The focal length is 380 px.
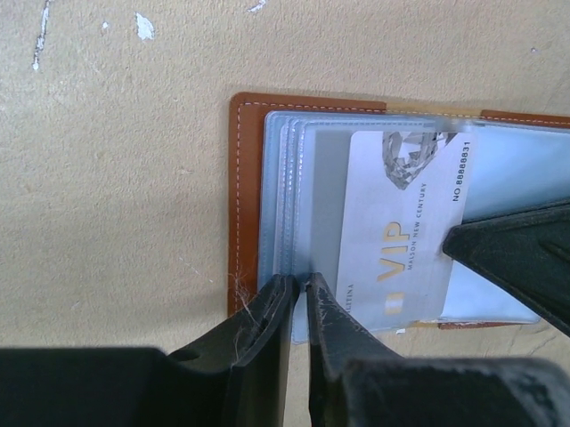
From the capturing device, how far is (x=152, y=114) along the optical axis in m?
0.131

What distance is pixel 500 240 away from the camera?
0.465ft

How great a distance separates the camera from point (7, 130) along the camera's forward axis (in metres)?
0.124

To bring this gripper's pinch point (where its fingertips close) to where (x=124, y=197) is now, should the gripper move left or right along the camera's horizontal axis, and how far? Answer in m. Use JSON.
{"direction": "left", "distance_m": 0.061}

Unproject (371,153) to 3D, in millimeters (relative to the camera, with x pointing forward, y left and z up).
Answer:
(139, -32, 22)

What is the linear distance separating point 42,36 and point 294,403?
0.572 ft

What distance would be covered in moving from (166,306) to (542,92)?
18.5 cm

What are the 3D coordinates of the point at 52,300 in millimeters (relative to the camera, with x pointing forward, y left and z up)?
(143, 82, -31)

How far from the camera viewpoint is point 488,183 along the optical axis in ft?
0.496

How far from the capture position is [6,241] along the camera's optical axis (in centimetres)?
13.4

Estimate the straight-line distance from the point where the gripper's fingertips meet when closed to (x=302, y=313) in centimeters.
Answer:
1.7

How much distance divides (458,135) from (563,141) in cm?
5.0

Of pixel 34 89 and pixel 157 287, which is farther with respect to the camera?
pixel 157 287

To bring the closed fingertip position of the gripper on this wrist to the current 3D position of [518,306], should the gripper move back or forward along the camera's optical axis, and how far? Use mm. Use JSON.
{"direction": "forward", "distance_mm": 29}

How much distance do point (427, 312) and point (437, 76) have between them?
103 millimetres

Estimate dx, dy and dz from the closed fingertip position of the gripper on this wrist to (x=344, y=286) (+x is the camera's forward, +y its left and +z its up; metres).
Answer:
(0.008, -0.019, -0.004)

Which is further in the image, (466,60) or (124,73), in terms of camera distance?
(466,60)

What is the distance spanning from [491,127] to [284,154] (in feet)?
0.271

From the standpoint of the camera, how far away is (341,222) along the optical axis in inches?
5.77

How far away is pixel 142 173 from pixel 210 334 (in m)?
0.071

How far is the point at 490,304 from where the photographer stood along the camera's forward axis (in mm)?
174

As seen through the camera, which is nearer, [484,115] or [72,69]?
[72,69]

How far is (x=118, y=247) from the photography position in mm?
142

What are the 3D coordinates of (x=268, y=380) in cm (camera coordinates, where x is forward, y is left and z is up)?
(8.9, 0.4, -3.9)

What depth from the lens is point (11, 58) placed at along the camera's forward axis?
11.9 centimetres
